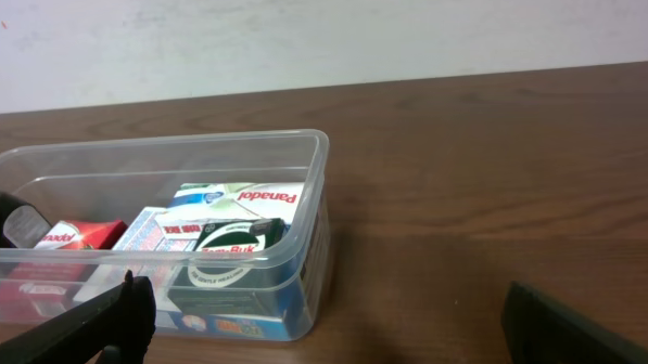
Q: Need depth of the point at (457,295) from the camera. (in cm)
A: 24.8 cm
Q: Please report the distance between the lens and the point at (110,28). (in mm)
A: 601 mm
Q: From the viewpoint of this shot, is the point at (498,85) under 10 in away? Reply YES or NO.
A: NO
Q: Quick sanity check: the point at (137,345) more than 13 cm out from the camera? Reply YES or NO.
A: NO
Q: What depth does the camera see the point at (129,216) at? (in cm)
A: 37.0 cm
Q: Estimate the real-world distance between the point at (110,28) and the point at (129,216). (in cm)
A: 41.3 cm
